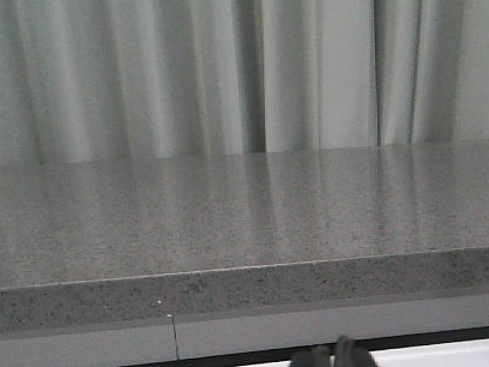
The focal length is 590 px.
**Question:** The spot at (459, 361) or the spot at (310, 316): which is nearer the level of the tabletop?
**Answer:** It's the spot at (459, 361).

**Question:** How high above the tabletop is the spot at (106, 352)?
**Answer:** It's 2.3 centimetres up.

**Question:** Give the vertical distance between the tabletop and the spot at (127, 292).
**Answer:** Its height is 8.3 centimetres.

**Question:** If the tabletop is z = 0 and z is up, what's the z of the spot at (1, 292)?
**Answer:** Its height is 9.4 centimetres.

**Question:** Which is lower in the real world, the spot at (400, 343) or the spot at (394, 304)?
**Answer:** The spot at (400, 343) is lower.

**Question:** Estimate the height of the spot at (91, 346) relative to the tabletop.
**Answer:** Its height is 3.1 centimetres.

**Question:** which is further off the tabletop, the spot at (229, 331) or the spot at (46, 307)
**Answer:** The spot at (46, 307) is higher.

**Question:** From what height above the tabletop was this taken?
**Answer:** The camera is at 27.2 centimetres.

